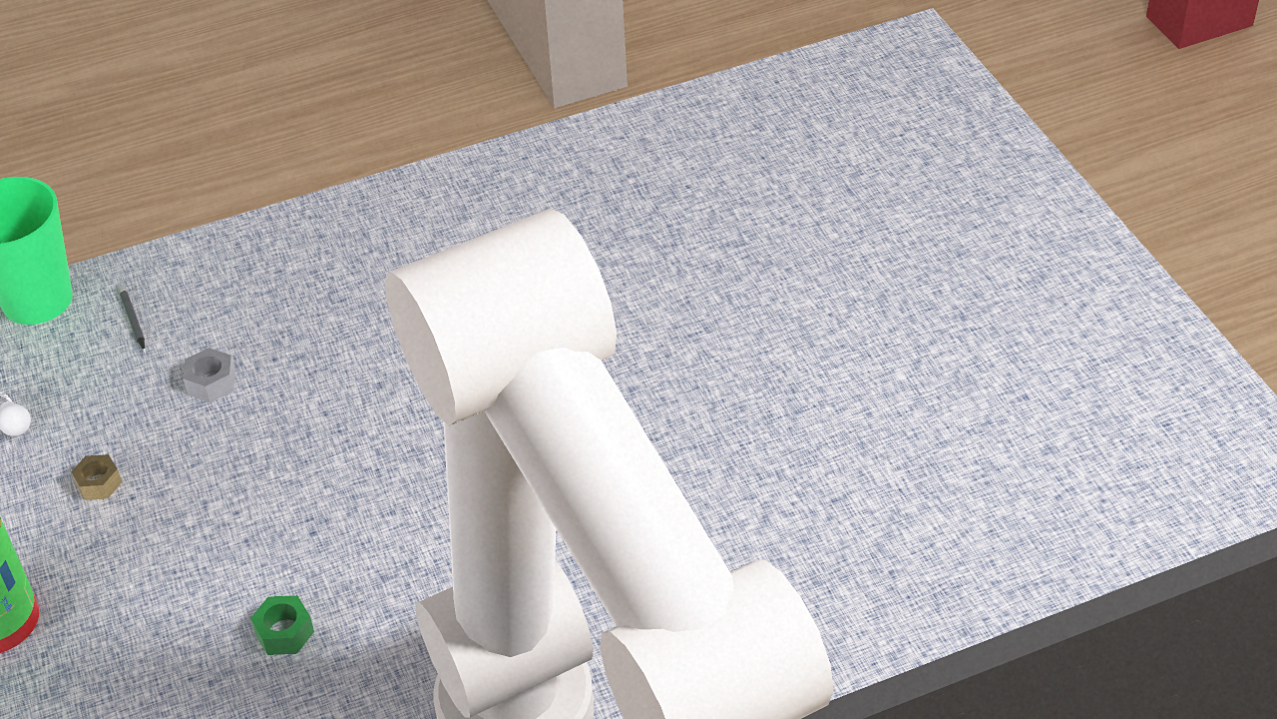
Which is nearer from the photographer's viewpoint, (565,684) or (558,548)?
(565,684)

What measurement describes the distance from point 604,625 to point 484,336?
1.717 ft

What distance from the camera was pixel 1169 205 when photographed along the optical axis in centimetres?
311.0

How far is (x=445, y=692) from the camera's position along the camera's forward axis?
1377 mm

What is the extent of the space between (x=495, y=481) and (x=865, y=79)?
2.957ft

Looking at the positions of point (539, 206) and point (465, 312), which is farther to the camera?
point (539, 206)

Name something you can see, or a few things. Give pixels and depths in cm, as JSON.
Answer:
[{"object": "pen", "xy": [132, 317], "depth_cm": 168.8}]

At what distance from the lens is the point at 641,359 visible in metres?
1.640

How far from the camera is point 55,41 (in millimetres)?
3520

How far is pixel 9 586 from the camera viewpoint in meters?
1.427

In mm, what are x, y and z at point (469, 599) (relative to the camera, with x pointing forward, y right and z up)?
(1236, -107, -151)

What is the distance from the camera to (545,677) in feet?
4.323

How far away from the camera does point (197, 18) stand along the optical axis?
11.649ft

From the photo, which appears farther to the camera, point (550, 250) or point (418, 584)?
point (418, 584)

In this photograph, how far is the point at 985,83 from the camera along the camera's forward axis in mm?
1871

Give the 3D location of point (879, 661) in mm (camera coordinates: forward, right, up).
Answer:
(1423, 175, -219)

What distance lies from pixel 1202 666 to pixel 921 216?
0.538 metres

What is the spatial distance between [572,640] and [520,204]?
0.578m
